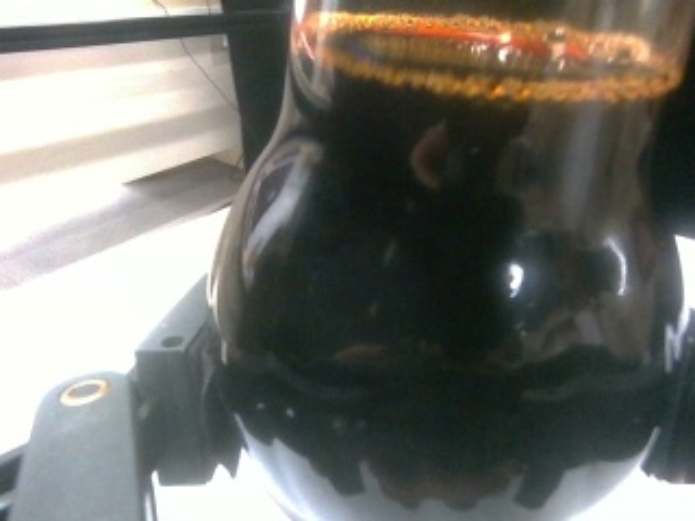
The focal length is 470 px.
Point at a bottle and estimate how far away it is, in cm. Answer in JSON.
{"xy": [446, 281], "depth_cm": 5.9}
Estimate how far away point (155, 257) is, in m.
0.384
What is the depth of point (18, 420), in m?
0.223
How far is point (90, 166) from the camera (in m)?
1.346
